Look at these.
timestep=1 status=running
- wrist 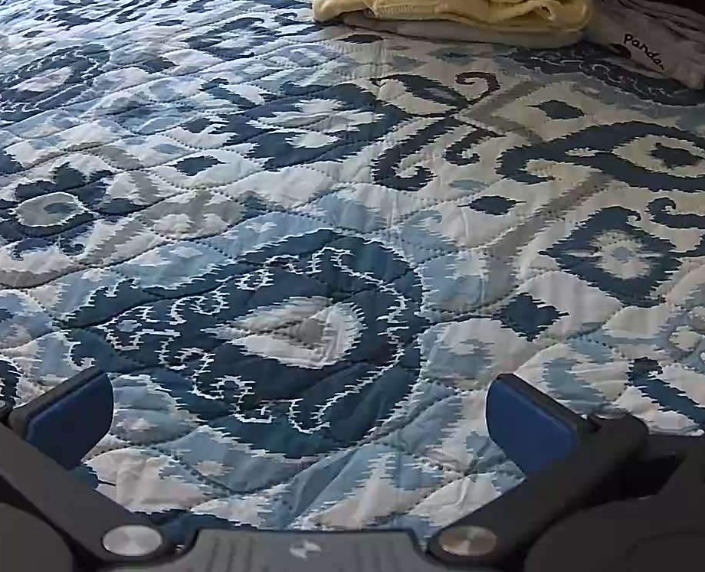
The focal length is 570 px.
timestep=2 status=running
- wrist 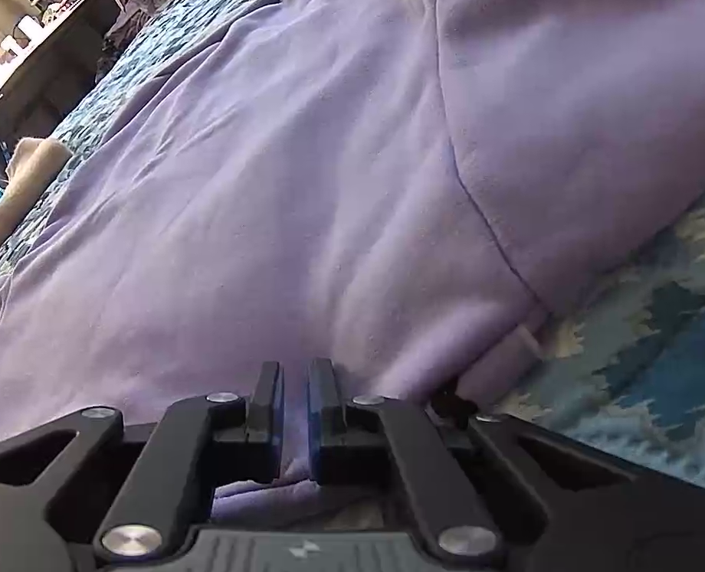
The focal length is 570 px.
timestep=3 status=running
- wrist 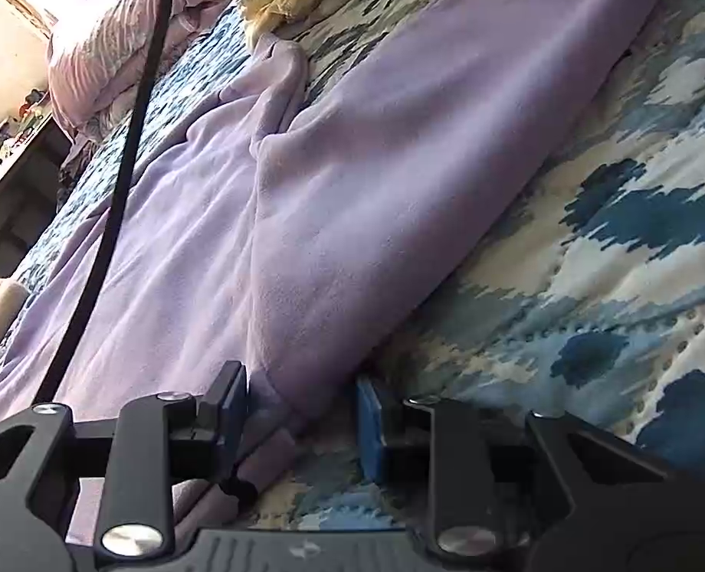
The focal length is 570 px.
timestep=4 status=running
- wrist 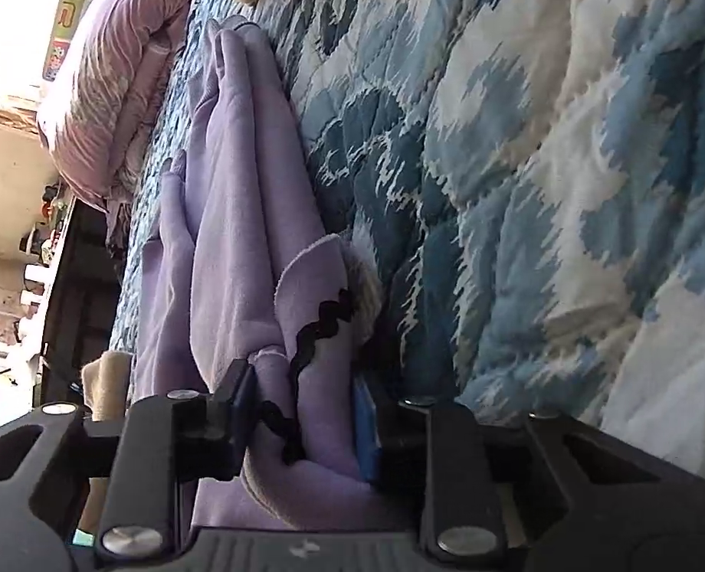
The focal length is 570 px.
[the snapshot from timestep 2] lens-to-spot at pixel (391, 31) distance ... 0.237 metres
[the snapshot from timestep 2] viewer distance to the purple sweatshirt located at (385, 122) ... 0.192 metres
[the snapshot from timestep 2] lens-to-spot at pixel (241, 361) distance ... 0.173 metres
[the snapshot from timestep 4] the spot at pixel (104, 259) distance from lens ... 2.274 metres
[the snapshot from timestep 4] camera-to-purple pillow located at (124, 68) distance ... 1.211 metres
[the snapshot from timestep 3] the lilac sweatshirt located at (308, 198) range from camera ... 0.196 metres
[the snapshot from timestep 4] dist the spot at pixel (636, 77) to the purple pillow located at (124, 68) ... 1.352 metres
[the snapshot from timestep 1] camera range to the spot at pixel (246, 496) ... 0.260 metres
